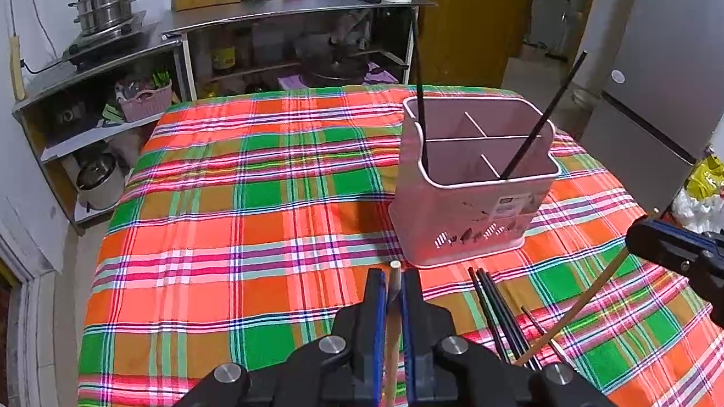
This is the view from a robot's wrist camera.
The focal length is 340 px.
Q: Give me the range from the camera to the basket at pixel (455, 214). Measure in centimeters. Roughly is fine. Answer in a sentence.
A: From where the picture was taken, the basket at pixel (455, 214) is about 30 centimeters away.
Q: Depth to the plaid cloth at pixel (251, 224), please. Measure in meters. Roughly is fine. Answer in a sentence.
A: From the lens, the plaid cloth at pixel (251, 224) is about 0.34 meters away.
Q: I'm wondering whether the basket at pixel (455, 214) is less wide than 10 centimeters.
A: Nope
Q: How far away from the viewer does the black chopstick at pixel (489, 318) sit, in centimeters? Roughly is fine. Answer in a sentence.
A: Relative to the camera, the black chopstick at pixel (489, 318) sits at a depth of 30 centimeters.
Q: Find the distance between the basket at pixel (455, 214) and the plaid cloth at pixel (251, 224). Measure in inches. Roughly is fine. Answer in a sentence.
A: The real-world distance between the basket at pixel (455, 214) and the plaid cloth at pixel (251, 224) is approximately 9 inches.
